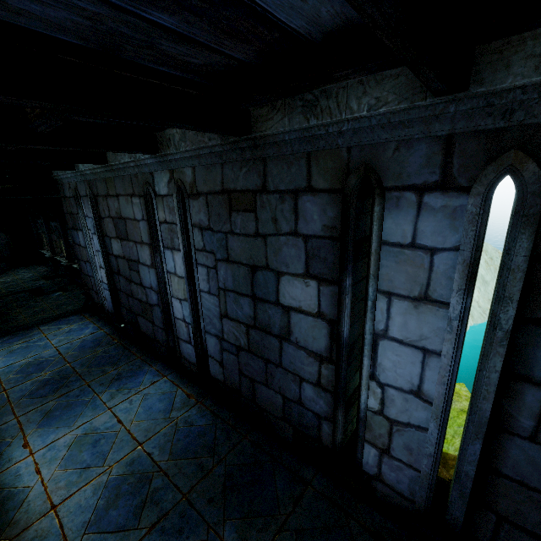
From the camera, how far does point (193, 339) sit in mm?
4977

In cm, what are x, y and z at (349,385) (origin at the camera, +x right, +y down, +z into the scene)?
(93, 135, 317)

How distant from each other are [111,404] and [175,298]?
214 cm

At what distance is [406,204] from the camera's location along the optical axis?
2.21 meters

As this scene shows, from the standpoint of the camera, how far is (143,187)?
4.80 m

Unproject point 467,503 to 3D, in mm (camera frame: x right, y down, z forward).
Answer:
(1809, 2144, 2490)

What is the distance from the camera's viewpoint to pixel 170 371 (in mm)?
5617

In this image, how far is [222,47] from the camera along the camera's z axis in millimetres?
1625

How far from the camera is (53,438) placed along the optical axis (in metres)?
4.18

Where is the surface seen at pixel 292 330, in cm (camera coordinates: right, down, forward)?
(27, 74, 337)

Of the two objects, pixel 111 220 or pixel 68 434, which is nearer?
pixel 68 434

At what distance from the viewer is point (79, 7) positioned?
122 cm

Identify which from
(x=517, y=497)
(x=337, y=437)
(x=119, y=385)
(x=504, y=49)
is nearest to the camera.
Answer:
(x=504, y=49)

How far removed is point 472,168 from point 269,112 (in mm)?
1804

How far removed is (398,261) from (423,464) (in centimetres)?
206

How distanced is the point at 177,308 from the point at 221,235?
83.1 inches

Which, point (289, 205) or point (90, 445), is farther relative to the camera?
point (90, 445)

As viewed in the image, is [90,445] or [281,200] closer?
[281,200]

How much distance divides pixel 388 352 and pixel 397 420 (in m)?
0.76

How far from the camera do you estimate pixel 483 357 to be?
2156 mm

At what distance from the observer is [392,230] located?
2.32 meters

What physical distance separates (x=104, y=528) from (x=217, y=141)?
4.57 meters

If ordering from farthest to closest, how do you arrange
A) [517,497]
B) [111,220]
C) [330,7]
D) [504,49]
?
[111,220]
[517,497]
[504,49]
[330,7]
